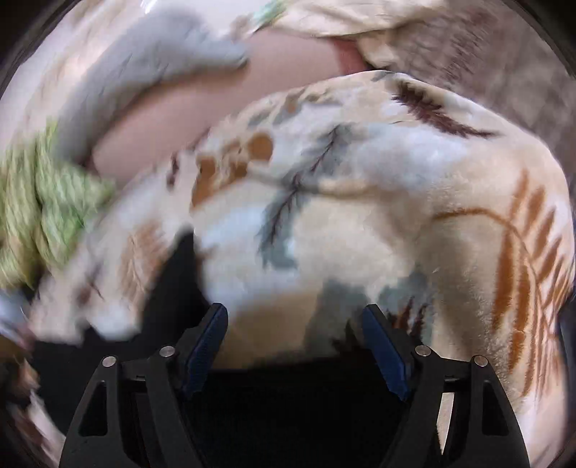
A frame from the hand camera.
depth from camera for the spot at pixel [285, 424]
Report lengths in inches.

3.5

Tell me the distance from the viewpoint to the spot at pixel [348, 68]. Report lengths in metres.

0.351

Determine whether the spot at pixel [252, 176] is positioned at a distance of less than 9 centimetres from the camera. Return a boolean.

false

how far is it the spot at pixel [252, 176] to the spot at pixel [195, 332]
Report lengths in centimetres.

18.6

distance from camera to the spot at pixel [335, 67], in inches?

13.7

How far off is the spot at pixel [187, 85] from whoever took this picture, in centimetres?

32.4

